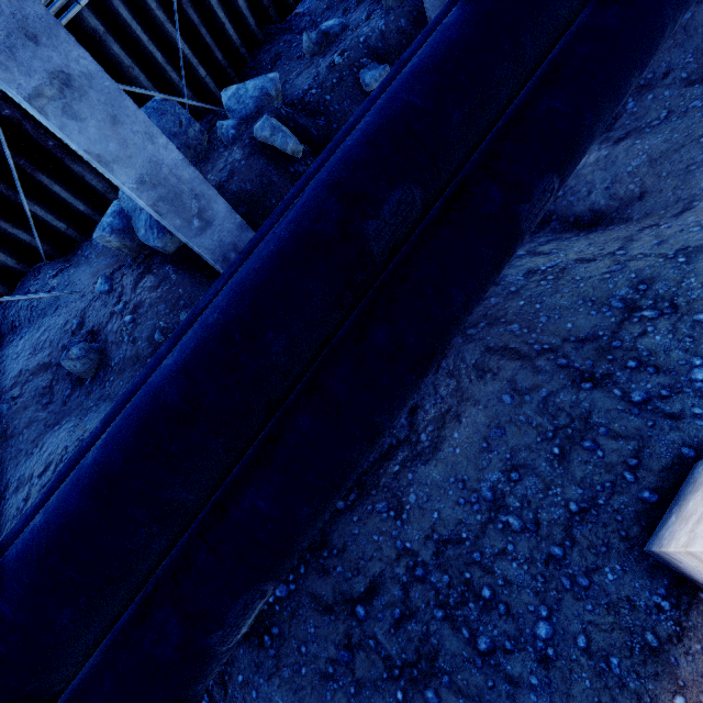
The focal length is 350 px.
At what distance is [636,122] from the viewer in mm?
4559

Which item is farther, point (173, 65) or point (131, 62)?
point (173, 65)

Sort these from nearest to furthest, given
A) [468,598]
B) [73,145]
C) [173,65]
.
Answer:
[468,598] → [73,145] → [173,65]

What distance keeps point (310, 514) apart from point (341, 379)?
82 cm

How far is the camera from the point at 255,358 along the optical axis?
1809 millimetres

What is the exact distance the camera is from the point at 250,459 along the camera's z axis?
2193 mm

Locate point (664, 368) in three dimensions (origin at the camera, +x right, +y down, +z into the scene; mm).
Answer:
(2184, 119, 2457)

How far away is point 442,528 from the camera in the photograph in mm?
2586

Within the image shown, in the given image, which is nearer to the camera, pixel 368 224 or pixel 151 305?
pixel 368 224

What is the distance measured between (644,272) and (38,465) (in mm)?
6962

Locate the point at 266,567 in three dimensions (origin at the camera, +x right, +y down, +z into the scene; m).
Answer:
(-0.49, 1.25, 2.04)

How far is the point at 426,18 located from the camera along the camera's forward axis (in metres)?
5.81

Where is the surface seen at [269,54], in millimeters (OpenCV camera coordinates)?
(-1681, -6102, 7219)

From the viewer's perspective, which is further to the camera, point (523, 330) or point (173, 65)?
point (173, 65)

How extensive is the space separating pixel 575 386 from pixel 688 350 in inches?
28.6

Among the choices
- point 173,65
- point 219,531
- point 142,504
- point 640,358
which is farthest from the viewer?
point 173,65

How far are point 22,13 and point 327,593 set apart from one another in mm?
4680

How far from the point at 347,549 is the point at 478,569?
0.96m

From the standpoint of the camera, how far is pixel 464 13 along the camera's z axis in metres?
2.11

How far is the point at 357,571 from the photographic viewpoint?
2662 mm

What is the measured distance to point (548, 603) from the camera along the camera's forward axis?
2.18 meters

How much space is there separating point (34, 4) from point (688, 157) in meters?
6.12

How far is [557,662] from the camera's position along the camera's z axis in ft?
6.77
